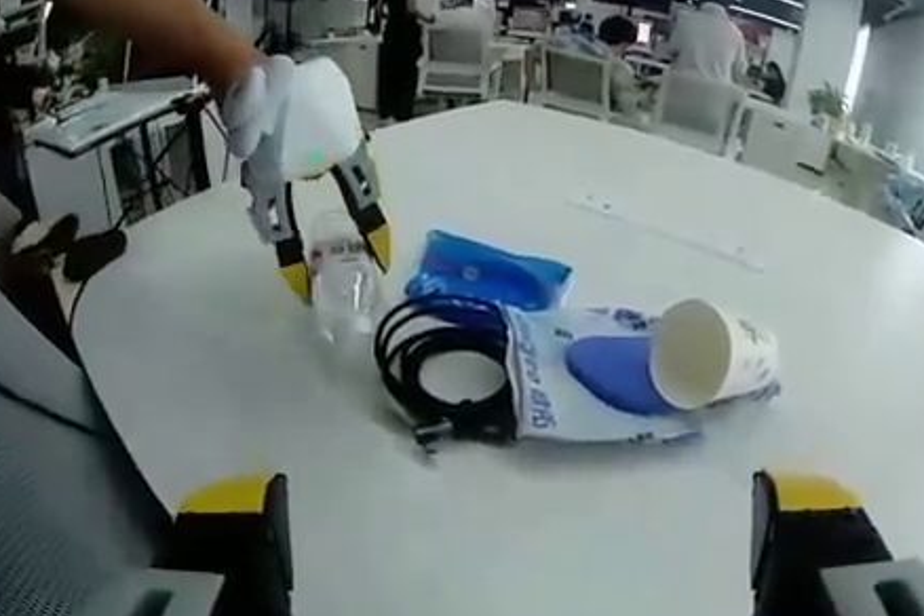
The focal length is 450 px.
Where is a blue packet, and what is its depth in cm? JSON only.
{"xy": [460, 266], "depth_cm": 39.2}
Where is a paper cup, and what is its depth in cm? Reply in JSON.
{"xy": [709, 355], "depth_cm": 25.9}
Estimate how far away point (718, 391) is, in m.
0.25
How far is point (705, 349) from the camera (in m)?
0.26
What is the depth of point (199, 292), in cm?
35.2
